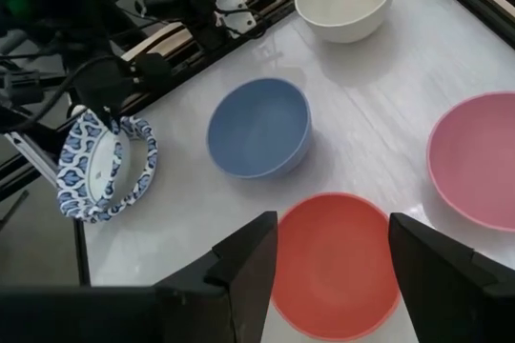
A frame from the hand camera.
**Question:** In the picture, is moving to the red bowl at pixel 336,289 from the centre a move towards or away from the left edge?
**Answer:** away from

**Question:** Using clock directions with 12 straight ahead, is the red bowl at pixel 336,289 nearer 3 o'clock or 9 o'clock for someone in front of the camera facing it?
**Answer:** 9 o'clock

